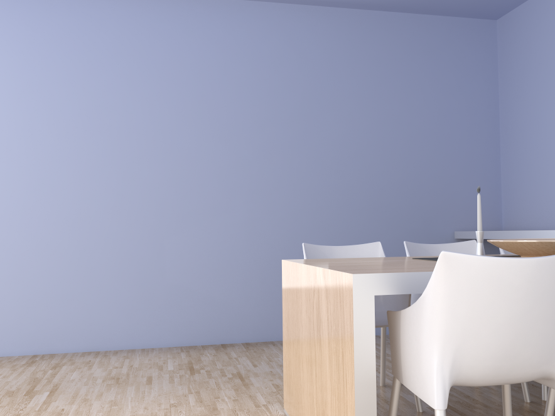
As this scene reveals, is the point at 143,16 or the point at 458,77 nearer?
the point at 143,16

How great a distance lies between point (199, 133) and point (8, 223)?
4.97ft

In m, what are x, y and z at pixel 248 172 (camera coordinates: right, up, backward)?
(-0.22, 0.28, -4.37)

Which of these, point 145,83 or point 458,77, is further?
point 458,77

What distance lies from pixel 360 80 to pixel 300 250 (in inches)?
58.8

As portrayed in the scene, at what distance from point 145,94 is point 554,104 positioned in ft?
10.1

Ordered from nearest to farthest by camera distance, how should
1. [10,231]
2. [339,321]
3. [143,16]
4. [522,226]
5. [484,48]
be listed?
[339,321]
[10,231]
[143,16]
[522,226]
[484,48]

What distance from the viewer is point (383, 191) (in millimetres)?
4598

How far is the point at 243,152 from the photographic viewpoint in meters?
4.37

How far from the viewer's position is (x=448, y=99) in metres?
4.76

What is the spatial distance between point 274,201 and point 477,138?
1.88m

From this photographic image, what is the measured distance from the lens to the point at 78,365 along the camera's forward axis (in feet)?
11.9

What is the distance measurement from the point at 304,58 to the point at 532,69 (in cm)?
182

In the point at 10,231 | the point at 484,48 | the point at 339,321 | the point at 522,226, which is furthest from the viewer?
the point at 484,48

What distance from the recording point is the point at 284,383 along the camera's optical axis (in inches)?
103

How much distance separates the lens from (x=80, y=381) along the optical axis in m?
3.25

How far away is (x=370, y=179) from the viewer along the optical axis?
4579 mm

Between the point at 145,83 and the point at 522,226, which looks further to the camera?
the point at 522,226

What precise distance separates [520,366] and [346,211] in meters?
3.04

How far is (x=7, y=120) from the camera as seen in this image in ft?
13.2

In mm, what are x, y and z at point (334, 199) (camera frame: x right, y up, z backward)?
(461, 66, -4507)

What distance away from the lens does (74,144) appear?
13.5 feet

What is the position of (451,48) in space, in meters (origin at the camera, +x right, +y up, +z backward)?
(1.50, 1.37, -4.79)
